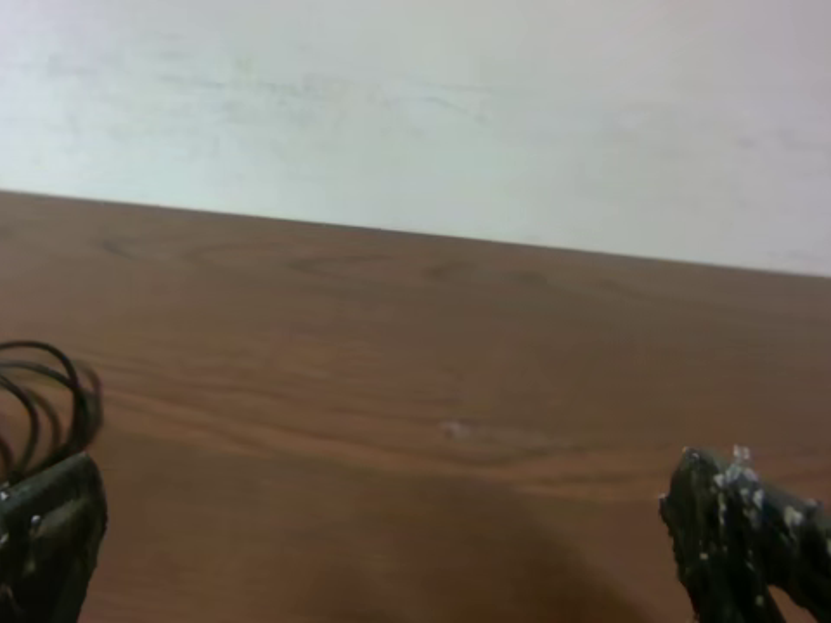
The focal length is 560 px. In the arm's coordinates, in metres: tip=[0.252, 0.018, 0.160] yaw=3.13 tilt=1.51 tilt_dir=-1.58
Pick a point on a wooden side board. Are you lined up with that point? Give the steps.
Wooden side board: pixel (409, 405)
Where the gripper would land, going straight down: below the image
Offset right in the image ≈ 0.025 m
Offset up in the image ≈ 0.232 m
Image right, in the arm's axes = (cos(yaw), sin(yaw)) = (cos(3.13), sin(3.13)) = (-1.000, 0.012)
Image up, in the arm's axes = (-sin(yaw), cos(yaw)) = (-0.012, -1.000)
Move = offset right * image right + offset up * image up = 0.025 * (-1.000, 0.012) + 0.232 * (-0.012, -1.000) = (-0.028, -0.232) m
Target = tip + move = (0.252, 0.018) + (-0.028, -0.232) = (0.224, -0.214) m
Length of the move = sqrt((-0.028)^2 + (-0.232)^2) = 0.234 m
Lined up (within 0.02 m)? 0.234 >= 0.02, so no
